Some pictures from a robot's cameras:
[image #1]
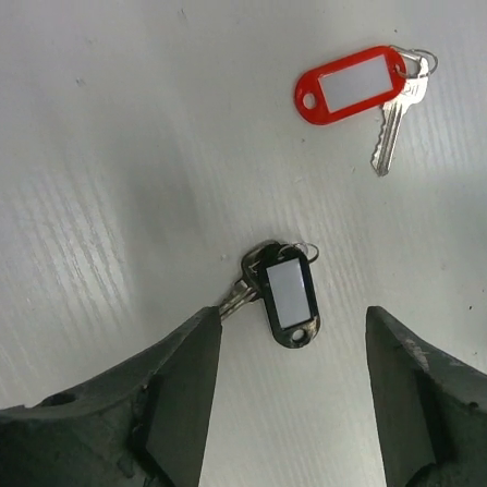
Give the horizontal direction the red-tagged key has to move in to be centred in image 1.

Left.

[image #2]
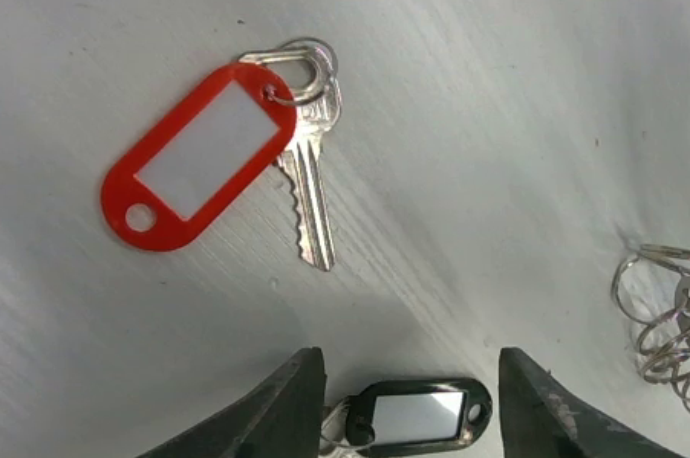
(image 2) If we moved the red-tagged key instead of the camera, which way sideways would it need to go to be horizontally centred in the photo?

Right.

